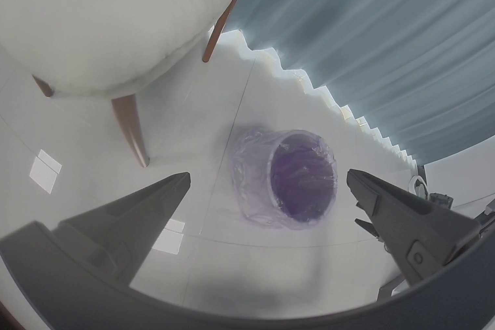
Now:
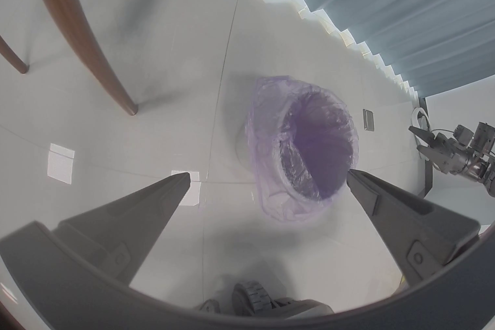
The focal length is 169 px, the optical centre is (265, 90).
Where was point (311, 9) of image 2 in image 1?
[315, 86]
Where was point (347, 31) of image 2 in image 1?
[346, 106]
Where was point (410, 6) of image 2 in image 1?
[406, 85]
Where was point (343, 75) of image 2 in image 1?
[339, 148]
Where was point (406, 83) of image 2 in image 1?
[404, 152]
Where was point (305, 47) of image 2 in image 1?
[305, 121]
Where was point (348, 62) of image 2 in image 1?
[346, 136]
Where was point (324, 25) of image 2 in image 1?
[325, 100]
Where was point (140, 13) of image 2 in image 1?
[165, 74]
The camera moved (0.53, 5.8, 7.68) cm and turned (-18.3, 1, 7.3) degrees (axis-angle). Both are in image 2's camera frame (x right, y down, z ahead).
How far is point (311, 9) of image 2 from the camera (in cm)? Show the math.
In image 1: (315, 86)
Lens distortion: too large to triangulate
Estimated depth ≈ 74.9 cm
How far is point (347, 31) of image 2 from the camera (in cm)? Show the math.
In image 1: (346, 106)
Lens distortion: too large to triangulate
Estimated depth ≈ 90.5 cm
